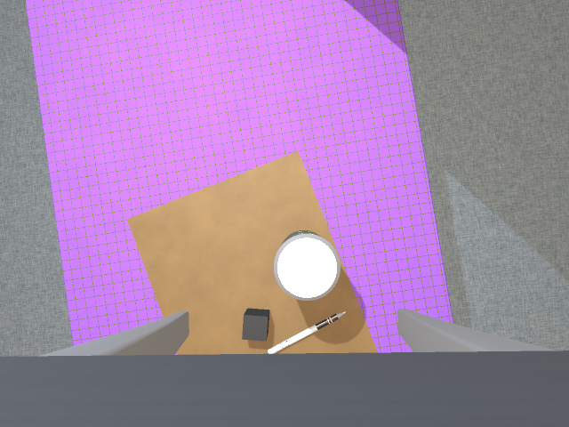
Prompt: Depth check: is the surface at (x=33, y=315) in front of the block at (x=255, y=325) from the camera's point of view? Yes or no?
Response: No.

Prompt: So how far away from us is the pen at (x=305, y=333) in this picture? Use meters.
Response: Close to 0.417m.

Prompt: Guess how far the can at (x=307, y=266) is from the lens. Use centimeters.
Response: 30.5cm, roughly.

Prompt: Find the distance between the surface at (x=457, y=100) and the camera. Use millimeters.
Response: 1167mm from the camera.

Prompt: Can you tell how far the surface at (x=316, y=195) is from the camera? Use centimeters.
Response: It's roughly 42.9cm from the lens.

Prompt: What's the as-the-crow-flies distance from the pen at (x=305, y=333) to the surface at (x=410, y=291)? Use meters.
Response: They're about 0.152m apart.

